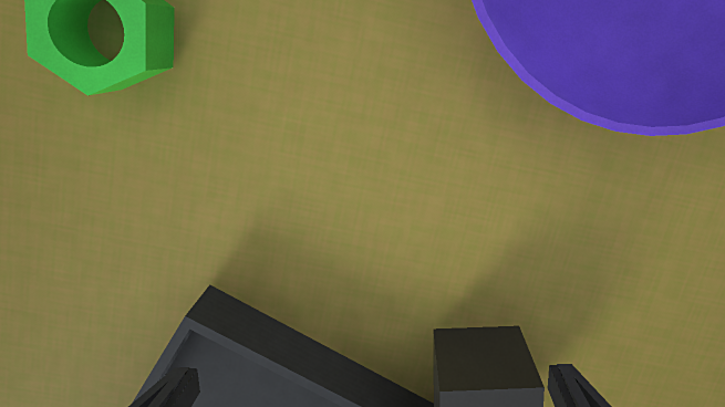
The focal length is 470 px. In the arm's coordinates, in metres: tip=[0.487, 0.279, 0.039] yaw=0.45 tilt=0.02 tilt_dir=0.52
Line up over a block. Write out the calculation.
Block: at (485, 375)
Spot straight below the gripper: (386, 239)
Error right in the picture ≈ 0.038 m
Error up in the picture ≈ -0.043 m
Picture right, in the arm's axes = (cos(yaw), sin(yaw)) = (cos(0.45), sin(0.45)) = (0.900, 0.435)
Picture up, in the arm's axes = (-sin(yaw), cos(yaw)) = (-0.435, 0.900)
Move = error right * picture right + error up * picture up = 0.038 * (0.900, 0.435) + (-0.043) * (-0.435, 0.900) = (0.053, -0.022) m
New position = tip + move = (0.487, 0.279) + (0.053, -0.022) = (0.540, 0.257) m
Length of the move = sqrt(0.053^2 + (-0.022)^2) = 0.057 m
Lined up before the move (within 0.02 m)? 0.057 >= 0.02, so no
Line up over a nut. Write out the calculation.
Nut: at (69, 35)
Spot straight below the gripper: (386, 239)
Error right in the picture ≈ -0.111 m
Error up in the picture ≈ 0.083 m
Picture right, in the arm's axes = (cos(yaw), sin(yaw)) = (cos(0.45), sin(0.45)) = (0.900, 0.435)
Picture up, in the arm's axes = (-sin(yaw), cos(yaw)) = (-0.435, 0.900)
Move = error right * picture right + error up * picture up = -0.111 * (0.900, 0.435) + 0.083 * (-0.435, 0.900) = (-0.136, 0.026) m
New position = tip + move = (0.487, 0.279) + (-0.136, 0.026) = (0.351, 0.305) m
Length of the move = sqrt((-0.136)^2 + 0.026^2) = 0.138 m
Lined up before the move (within 0.02 m)? 0.138 >= 0.02, so no
